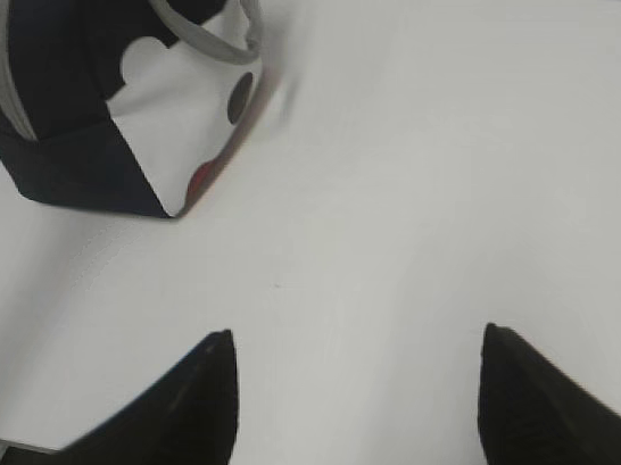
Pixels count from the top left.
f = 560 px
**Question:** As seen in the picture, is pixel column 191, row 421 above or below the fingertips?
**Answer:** below

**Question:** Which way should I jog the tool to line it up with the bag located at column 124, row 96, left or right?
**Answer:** left

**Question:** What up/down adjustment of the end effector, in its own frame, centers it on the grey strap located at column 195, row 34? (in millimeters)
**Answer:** 48 millimeters up

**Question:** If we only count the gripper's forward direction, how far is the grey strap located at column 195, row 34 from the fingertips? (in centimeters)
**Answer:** ~33.5 centimeters

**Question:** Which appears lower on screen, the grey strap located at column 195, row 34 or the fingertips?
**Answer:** the fingertips

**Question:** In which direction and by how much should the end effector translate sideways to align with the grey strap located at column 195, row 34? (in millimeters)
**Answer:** 110 millimeters left

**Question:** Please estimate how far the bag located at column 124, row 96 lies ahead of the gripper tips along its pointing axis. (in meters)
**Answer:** ~0.321 meters

